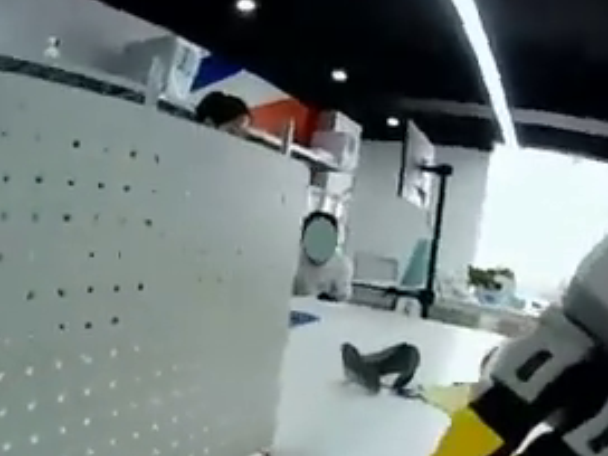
3000 millimetres — is pixel (x=352, y=162) closer than that to the camera? Yes or no? no
Does pixel (x=133, y=242) or pixel (x=202, y=86) sit farther from the camera? Answer in a sentence. That would be pixel (x=202, y=86).
Need the farther of pixel (x=95, y=164) and pixel (x=434, y=45) from the camera. Answer in a sentence. The more distant is pixel (x=434, y=45).
Does pixel (x=124, y=325) appear deeper in the image than pixel (x=269, y=242)? Yes or no? no
